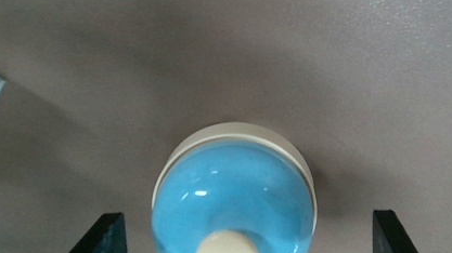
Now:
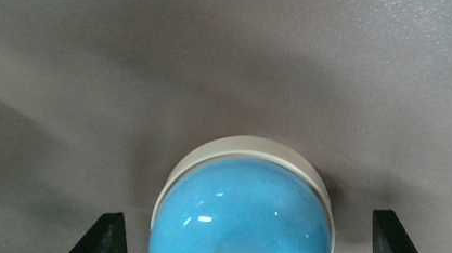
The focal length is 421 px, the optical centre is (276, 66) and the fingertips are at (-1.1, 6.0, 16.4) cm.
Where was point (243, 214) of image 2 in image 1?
[235, 188]
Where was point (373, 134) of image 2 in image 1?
[358, 119]
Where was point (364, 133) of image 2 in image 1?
[348, 119]
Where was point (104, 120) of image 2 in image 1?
[117, 105]
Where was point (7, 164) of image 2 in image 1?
[29, 145]
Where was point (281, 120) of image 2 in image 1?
[271, 108]
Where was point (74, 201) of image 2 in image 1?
[88, 179]
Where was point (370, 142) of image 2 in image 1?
[353, 126]
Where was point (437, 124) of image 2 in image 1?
[416, 110]
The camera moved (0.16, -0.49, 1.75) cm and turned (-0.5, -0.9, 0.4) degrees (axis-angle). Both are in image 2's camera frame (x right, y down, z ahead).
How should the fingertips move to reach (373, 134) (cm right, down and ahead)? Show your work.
In image 1: (358, 119)
Lens distortion: small
Corrected for the turn = (358, 119) rotated by (0.5, 0.9, -0.4) degrees = (365, 115)
Disparity in y = 115 − 134 = -19 px
Pixels from centre = 115 − 66 = 49 px
Depth = (focal length × move down − pixels from centre × move ahead) ÷ disparity = (421 × (-0.49) − 49 × 1.75) ÷ (-19) = (-206.29 − 85.75) ÷ (-19) = -292.04 ÷ (-19) = 15.4 cm
Right of the camera = (x − centre x) × depth ÷ focal length = (373 − 276) × 15.4 ÷ 421 = 3.5 cm
Down from the camera = (y − centre y) × depth ÷ focal length = (134 − 66) × 15.4 ÷ 421 = 2.5 cm
Offset = (right, down, depth) − fingertips = (3.5, 2.5, 15.4) − (-1.1, 6.0, 16.4) = (4.6, -3.5, -1.0) cm
Between the fingers? no
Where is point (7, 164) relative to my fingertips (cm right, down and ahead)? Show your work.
In image 1: (29, 145)
Lens distortion: small
Corrected for the turn = (29, 145) rotated by (0.5, 0.9, -0.4) degrees = (39, 142)
Disparity in x = 39 − 7 = 32 px
Pixels from centre = 39 − 276 = -237 px
Depth = (focal length × move right − pixels from centre × move ahead) ÷ disparity = (421 × 0.16 − (-237) × 1.75) ÷ 32 = (67.36 − (-414.75)) ÷ 32 = 482.11 ÷ 32 = 15.1 cm
Right of the camera ≈ -9.8 cm
Down from the camera ≈ 3.6 cm
Offset = (right, down, depth) − fingertips = (-9.8, 3.6, 15.1) − (-1.1, 6.0, 16.4) = (-8.7, -2.4, -1.3) cm
Between the fingers? no
